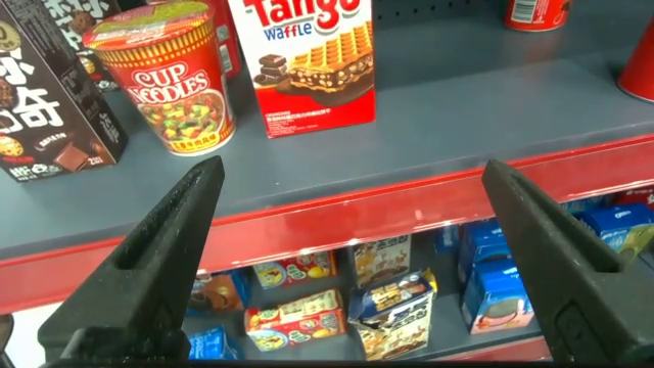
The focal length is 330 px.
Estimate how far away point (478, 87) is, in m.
0.322
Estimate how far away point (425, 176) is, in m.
0.250
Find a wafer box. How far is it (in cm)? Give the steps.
Pixel: (305, 37)
Endpoints: (248, 69), (373, 64)
Size in pixels = √((373 - 248)² + (69 - 64)²) = 125 px
Actual size ≈ 9.5 cm
Distance from the camera = focal length · actual size / size in pixels = 330 · 9.5 / 125 = 25.1 cm
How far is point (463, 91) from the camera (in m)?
0.320
